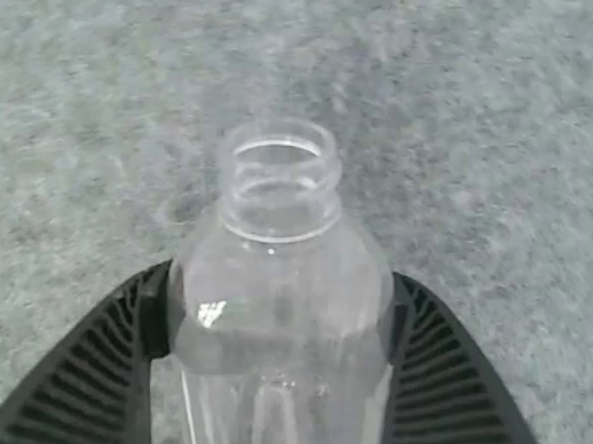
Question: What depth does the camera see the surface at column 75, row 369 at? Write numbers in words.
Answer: ten centimetres

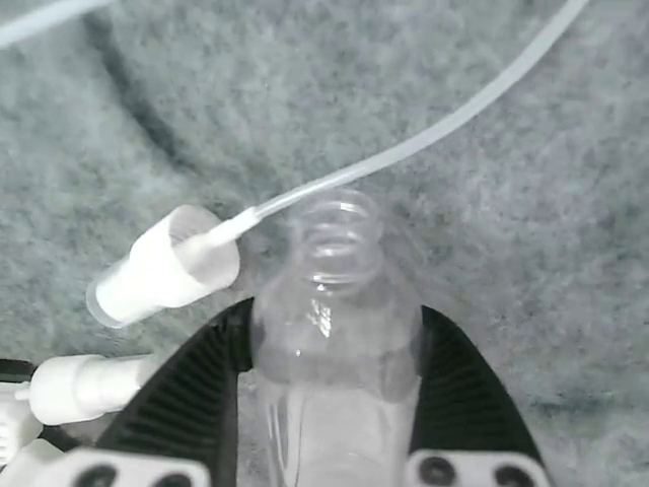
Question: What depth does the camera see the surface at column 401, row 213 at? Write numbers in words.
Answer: twelve centimetres

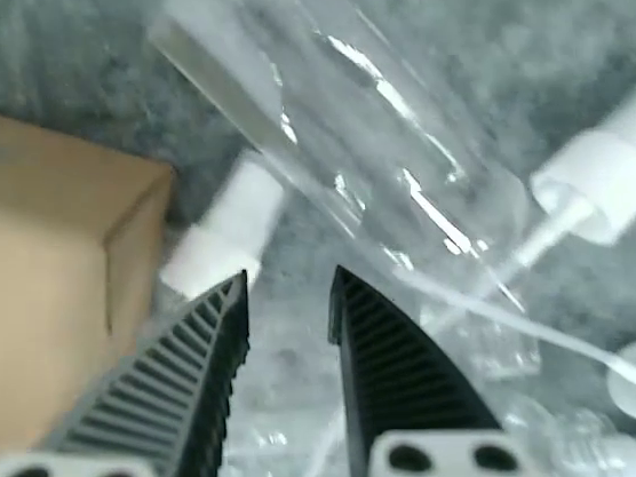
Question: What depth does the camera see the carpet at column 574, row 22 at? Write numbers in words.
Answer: fourteen centimetres

